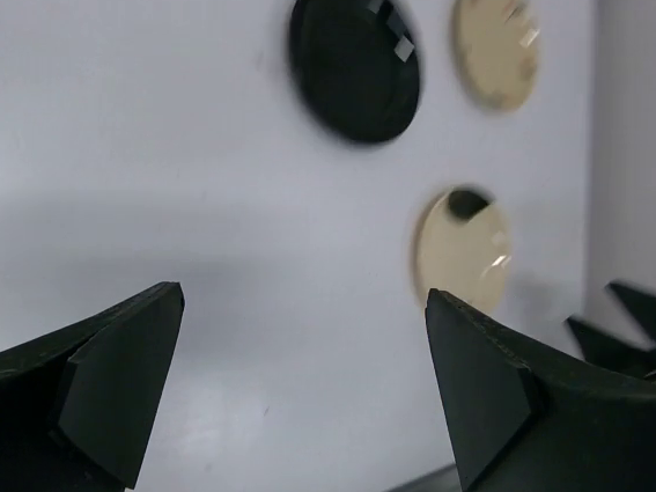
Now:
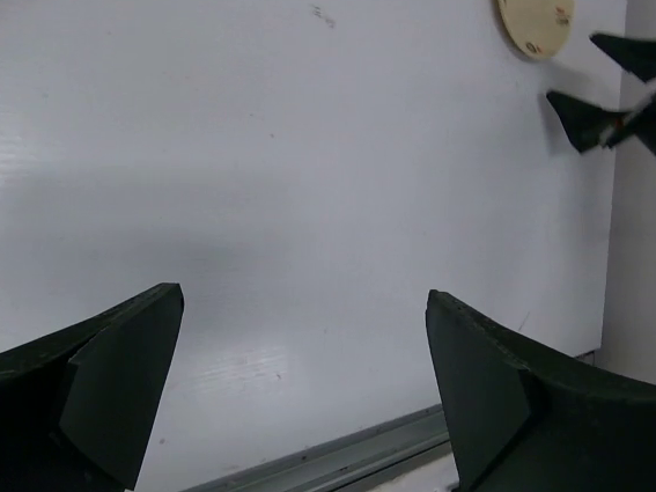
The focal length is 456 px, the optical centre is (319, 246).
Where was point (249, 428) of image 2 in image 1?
out of view
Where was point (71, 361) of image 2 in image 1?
on the gripper
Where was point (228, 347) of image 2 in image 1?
hidden
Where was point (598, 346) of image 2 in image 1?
hidden
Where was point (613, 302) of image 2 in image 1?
hidden
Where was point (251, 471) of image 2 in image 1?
out of view
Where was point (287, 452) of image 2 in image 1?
out of view
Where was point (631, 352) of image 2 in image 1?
hidden
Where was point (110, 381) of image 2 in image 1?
on the gripper
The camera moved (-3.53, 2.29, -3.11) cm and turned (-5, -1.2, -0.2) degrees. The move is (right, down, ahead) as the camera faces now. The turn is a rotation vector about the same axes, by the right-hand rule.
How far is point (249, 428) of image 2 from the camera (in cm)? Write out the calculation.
Match in image 1: out of view, so can't triangulate
Estimated depth ≈ 38.2 cm
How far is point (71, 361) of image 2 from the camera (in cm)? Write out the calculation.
Match in image 1: it moves with the camera, so can't triangulate
Estimated depth ≈ 8.5 cm
